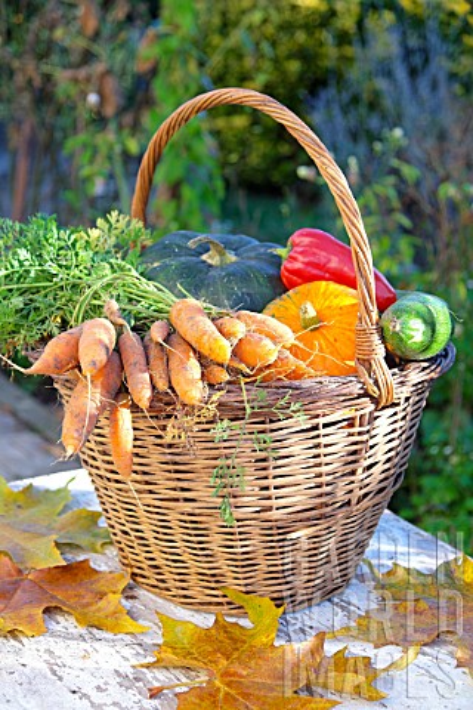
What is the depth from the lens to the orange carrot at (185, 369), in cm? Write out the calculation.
Edge pixels: (179, 335), (188, 405)
True span across the view ≈ 8.3 cm
Span in the image = √((188 − 179)² + (405 − 335)²) = 71 px
Focal length ≈ 910 px
Depth = focal length × true span ÷ span in the image = 910 × 8.3 ÷ 71 = 106.4 cm
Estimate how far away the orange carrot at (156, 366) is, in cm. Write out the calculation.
Edge pixels: (148, 334), (159, 392)
True span across the view ≈ 7.1 cm
Span in the image = √((159 − 148)² + (392 − 334)²) = 59 px
Depth = focal length × true span ÷ span in the image = 910 × 7.1 ÷ 59 = 109.5 cm
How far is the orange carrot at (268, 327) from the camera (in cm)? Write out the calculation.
Edge pixels: (236, 312), (294, 341)
True span across the view ≈ 8.3 cm
Span in the image = √((294 − 236)² + (341 − 312)²) = 65 px
Depth = focal length × true span ÷ span in the image = 910 × 8.3 ÷ 65 = 116.2 cm
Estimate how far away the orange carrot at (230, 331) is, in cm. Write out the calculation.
Edge pixels: (215, 319), (236, 344)
True span across the view ≈ 4.0 cm
Span in the image = √((236 − 215)² + (344 − 319)²) = 33 px
Depth = focal length × true span ÷ span in the image = 910 × 4.0 ÷ 33 = 110.3 cm
